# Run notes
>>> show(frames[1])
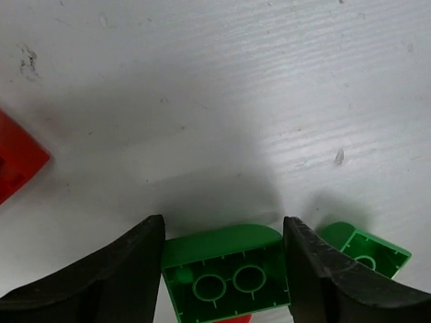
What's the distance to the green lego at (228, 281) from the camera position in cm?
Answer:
About 14.5 cm.
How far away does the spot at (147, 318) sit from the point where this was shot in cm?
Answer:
The depth is 12.0 cm.
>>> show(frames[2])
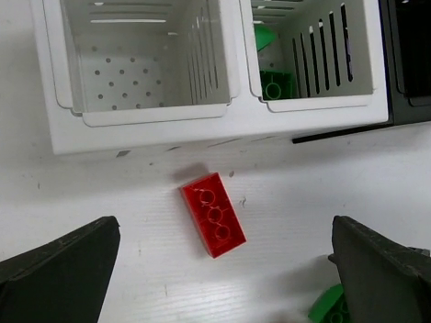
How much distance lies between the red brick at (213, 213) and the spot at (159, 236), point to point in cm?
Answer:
About 4.9 cm, straight-line.
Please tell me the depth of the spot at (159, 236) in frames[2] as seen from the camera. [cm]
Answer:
30.0 cm, roughly.
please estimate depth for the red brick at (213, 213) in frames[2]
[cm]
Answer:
The camera is 29.7 cm from the red brick at (213, 213) in frames[2].
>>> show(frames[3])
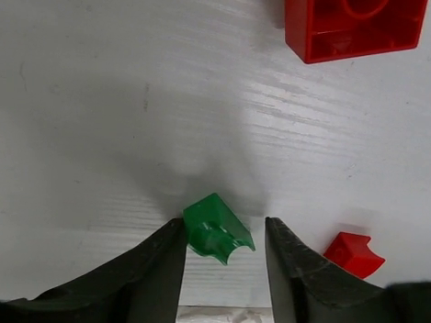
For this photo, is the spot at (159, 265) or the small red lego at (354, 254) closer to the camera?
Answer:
It's the spot at (159, 265).
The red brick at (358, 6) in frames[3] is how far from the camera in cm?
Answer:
I'd estimate 9.1 cm.
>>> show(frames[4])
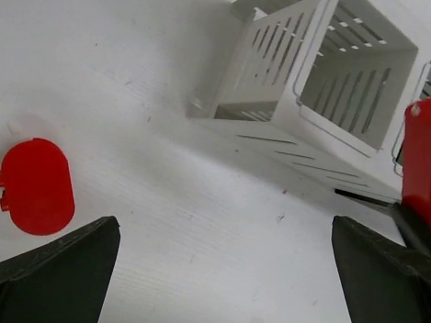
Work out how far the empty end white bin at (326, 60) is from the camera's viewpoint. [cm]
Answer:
Close to 31.0 cm.
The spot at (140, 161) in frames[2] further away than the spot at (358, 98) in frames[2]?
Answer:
yep
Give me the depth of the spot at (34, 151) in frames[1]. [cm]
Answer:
It's roughly 12.8 cm from the lens.
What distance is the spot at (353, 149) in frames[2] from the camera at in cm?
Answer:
I'd estimate 35.9 cm.
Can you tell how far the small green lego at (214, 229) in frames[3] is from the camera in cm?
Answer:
13.4 cm or so.
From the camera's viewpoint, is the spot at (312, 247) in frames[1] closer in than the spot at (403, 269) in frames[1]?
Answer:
yep
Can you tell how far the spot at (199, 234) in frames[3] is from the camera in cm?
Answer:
Around 13.7 cm.
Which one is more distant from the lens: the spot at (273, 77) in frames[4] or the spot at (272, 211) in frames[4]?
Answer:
The farther one is the spot at (272, 211) in frames[4].
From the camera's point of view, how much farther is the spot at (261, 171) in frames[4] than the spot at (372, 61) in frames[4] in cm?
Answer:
8.1 cm behind.
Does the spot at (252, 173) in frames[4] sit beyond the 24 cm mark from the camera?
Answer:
yep
